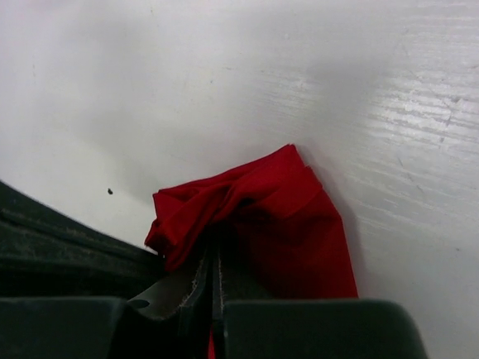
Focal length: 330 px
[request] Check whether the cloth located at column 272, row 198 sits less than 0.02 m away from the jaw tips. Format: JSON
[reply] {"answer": false}
